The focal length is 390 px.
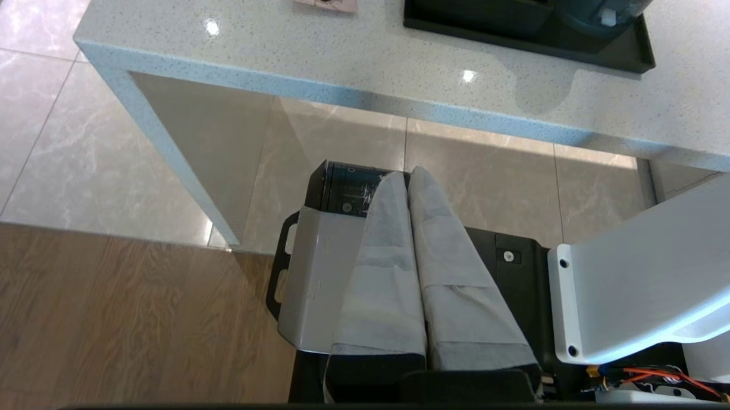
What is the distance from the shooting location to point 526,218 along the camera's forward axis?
1.40 metres

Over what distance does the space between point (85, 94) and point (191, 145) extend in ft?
3.07

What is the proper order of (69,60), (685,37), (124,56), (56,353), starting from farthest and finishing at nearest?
(69,60), (56,353), (685,37), (124,56)

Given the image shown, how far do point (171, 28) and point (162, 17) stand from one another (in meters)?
0.02

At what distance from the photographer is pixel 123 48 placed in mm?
434

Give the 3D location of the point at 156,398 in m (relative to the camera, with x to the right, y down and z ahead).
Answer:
(-0.569, 0.529, 1.054)

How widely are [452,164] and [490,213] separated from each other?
0.23m

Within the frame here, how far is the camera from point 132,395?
1056 mm

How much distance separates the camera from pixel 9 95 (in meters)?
1.29

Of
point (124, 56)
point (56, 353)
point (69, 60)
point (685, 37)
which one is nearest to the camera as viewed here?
point (124, 56)

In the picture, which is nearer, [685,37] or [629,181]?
[685,37]

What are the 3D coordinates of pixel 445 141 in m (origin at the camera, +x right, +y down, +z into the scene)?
(0.308, -0.242, 1.464)

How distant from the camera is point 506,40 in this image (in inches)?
19.68

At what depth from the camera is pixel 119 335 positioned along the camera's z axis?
1.10 meters

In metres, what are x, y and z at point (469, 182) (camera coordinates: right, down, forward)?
(0.386, -0.083, 1.417)

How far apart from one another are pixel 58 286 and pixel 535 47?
1354 millimetres

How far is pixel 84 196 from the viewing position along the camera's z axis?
1.22 m

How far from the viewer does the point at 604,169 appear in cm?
151.2

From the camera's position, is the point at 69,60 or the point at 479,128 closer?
the point at 479,128

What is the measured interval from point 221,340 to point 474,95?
3.323 feet

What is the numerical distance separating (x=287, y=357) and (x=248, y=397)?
0.14 metres

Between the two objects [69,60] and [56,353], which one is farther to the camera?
[69,60]

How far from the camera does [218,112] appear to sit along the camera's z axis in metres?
0.79
